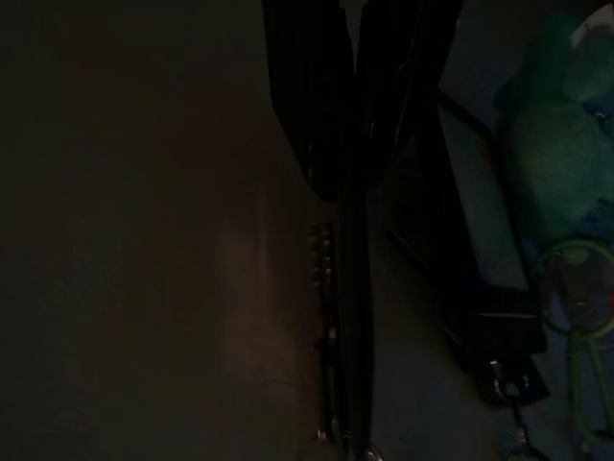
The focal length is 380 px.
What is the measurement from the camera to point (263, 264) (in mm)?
115

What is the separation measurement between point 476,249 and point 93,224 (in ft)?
0.38

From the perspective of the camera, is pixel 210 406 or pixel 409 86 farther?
pixel 210 406

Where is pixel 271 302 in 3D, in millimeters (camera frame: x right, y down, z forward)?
(-10, 18, 111)

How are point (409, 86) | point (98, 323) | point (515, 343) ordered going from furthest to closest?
point (515, 343), point (98, 323), point (409, 86)

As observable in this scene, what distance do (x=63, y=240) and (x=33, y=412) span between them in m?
0.04

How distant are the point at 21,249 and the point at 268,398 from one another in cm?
7.1

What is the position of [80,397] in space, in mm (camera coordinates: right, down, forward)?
(-51, 35, 84)

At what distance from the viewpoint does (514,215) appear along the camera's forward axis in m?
0.16

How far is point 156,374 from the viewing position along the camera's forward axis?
0.09 m

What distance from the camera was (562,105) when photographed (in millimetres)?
155

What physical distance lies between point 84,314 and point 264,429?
0.05m

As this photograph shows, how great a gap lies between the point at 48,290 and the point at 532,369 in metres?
0.15

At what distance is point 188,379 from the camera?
9.4 cm

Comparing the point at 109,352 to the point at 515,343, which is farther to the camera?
the point at 515,343

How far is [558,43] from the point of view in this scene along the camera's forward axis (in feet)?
0.52

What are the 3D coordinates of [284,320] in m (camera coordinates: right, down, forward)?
(-0.007, 0.023, 0.110)

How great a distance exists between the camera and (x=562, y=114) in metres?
0.15

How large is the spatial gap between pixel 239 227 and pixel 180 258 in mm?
20

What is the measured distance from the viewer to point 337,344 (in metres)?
0.11

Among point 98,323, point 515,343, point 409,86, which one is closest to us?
point 409,86

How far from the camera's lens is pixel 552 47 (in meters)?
0.16

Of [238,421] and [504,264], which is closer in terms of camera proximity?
[238,421]
